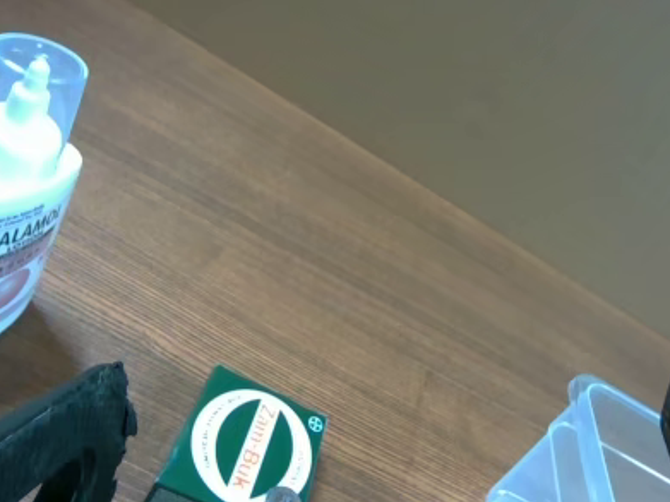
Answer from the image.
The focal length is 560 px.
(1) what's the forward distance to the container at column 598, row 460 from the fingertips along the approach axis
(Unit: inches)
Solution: Looks like 3.8 inches.
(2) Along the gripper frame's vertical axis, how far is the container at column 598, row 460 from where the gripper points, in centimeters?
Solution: Shift 13.8 centimeters down.
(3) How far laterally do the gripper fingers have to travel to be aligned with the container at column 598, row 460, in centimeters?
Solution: Best guess: 8.7 centimeters right.
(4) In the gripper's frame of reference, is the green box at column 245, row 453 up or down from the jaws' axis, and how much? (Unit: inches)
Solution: The gripper should go 5.1 inches down.
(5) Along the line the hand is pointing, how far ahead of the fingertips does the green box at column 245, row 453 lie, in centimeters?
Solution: 9.2 centimeters more.
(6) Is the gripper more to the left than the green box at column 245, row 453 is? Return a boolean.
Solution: false
